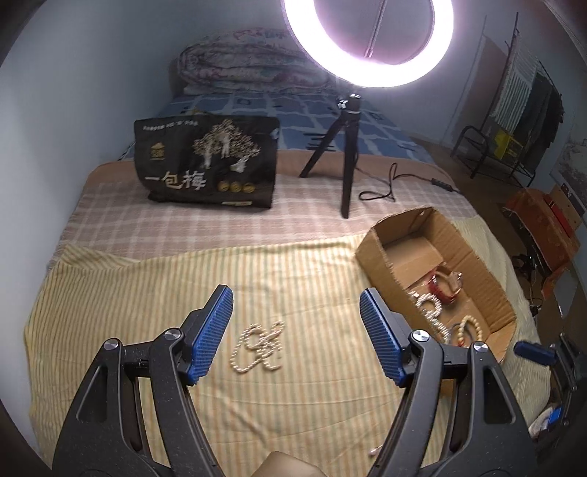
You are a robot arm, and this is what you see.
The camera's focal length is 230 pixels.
[request] How far is the cardboard box near (x=378, y=257) to the striped cloth near (x=146, y=293)? Tell me briefly.
[reply] Estimated: 29.3 centimeters.
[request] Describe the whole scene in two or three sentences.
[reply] Two black gripper arms with blue pads reach over a bed-like surface covered with a pale striped cloth, where a beaded strand lies near the middle. An open box holding bracelets sits to the right, and a black bag with a tree design lies further back. A lit ring light on a tripod stands behind them, with folded bedding near the wall.
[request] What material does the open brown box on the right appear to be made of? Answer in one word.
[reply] Cardboard
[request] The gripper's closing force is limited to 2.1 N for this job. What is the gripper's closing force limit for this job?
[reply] The closing force is limited to 2.1 N.
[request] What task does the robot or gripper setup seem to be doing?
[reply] It seems to be sorting or putting away bracelets and similar jewellery.
[request] Say the depth of the point at (x=126, y=266). Tell me briefly.
[reply] About 24.8 centimeters from the camera.
[request] Estimate how far from the lens the striped cloth near (x=146, y=293) is. Answer in a sentence.
[reply] The striped cloth near (x=146, y=293) sits about 23.5 centimeters away.
